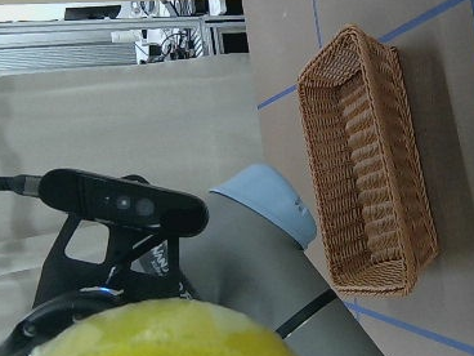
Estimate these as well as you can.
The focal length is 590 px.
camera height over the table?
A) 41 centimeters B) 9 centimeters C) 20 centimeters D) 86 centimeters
A) 41 centimeters
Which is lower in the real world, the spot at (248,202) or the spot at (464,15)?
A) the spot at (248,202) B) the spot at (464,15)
B) the spot at (464,15)
